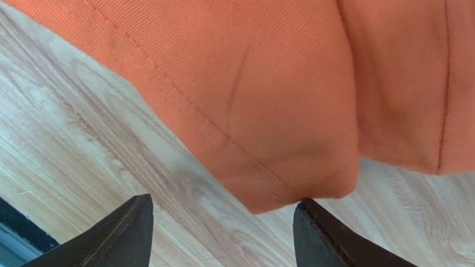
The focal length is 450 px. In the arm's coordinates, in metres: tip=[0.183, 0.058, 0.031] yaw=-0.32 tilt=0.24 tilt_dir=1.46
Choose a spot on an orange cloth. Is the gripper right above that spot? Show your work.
Orange cloth: at (436, 40)
Spot straight below the gripper: (221, 194)
Gap right in the image ≈ 0.061 m
Gap up in the image ≈ 0.053 m
Image right, in the arm's axes = (cos(yaw), sin(yaw)) = (cos(-0.32), sin(-0.32)) = (0.949, -0.315)
Image up, in the arm's axes = (-sin(yaw), cos(yaw)) = (0.315, 0.949)
Move = gap right * image right + gap up * image up = 0.061 * (0.949, -0.315) + 0.053 * (0.315, 0.949) = (0.075, 0.031) m
Target = tip + move = (0.183, 0.058) + (0.075, 0.031) = (0.258, 0.089) m
Distance to move = sqrt(0.075^2 + 0.031^2) = 0.081 m
Lined up (within 0.02 m)? 0.081 >= 0.02, so no
